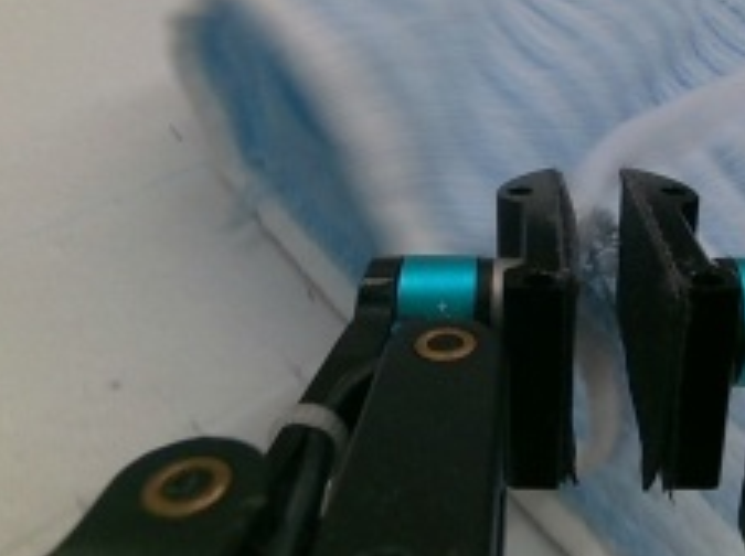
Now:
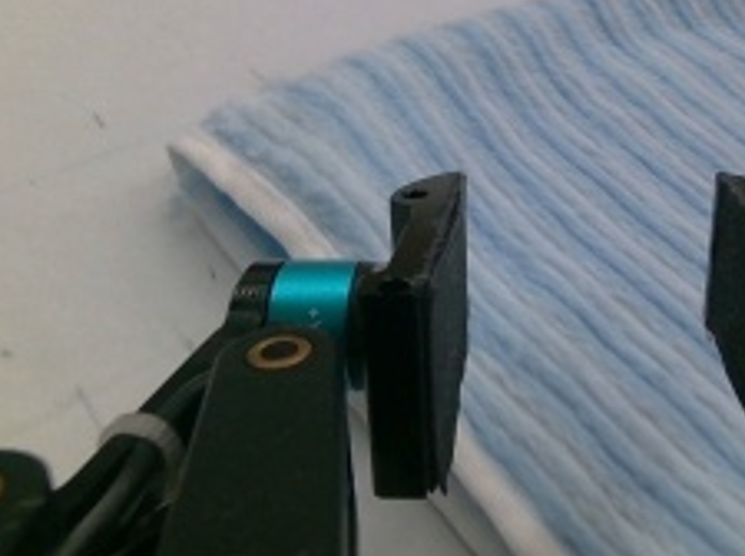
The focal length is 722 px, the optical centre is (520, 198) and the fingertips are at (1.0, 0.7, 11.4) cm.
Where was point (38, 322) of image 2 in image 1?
[142, 350]
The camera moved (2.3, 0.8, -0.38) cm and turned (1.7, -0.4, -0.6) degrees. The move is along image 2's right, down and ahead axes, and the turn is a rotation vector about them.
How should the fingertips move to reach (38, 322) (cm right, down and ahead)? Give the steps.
In image 1: (142, 350)
Lens distortion: small
With the camera's turn undone = (142, 350) rotated by (-1.7, 0.4, 0.6) degrees = (144, 368)
Parallax in x = 144 - 38 = 106 px
Pixels from centre = 144 - 520 = -376 px
Depth = (focal length * move right - pixels from centre * move ahead) / parallax = (722 * 2.3 - (-376) * (-0.38)) / 106 = (1660.6 - 142.88) / 106 = 1517.72 / 106 = 14.3 cm
Right of the camera ≈ -9.7 cm
Down from the camera ≈ 2.5 cm
Offset = (right, down, depth) - fingertips = (-9.7, 2.5, 14.3) - (1.0, 0.7, 11.4) = (-10.7, 1.8, 2.9) cm
Would closing now pinch that exact spot? no
